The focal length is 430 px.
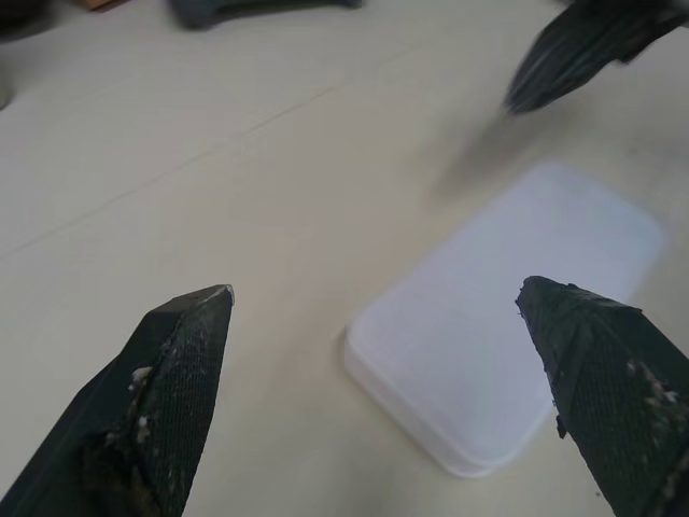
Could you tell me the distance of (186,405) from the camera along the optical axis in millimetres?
72

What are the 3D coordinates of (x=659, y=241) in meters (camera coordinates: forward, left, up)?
(0.266, -0.202, 0.012)

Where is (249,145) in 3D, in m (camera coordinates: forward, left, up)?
(0.300, 0.067, 0.082)

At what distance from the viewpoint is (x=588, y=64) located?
0.199 meters

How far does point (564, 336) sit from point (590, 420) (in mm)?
16

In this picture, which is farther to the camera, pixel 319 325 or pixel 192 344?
pixel 319 325

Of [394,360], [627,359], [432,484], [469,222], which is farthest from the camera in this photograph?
[469,222]

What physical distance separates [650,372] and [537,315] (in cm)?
3.3

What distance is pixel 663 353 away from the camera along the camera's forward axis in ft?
0.211

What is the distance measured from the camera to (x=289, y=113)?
12.85 inches

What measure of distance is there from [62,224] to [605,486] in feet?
0.912

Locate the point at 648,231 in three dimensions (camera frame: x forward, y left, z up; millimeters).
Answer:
(271, -199, 20)

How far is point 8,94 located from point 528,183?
394mm

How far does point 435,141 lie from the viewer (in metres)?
0.313

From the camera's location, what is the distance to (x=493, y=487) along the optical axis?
0.170 m

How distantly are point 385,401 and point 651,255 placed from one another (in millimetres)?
196

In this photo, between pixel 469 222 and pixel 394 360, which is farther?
pixel 469 222

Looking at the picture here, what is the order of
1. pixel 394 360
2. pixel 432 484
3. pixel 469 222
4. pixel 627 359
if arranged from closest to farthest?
pixel 627 359 < pixel 432 484 < pixel 394 360 < pixel 469 222

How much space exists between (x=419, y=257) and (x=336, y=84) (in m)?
0.197

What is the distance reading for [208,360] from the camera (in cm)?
8.4

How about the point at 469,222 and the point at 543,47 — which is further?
the point at 469,222

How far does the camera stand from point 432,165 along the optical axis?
0.971 feet

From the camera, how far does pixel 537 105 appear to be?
20.7cm
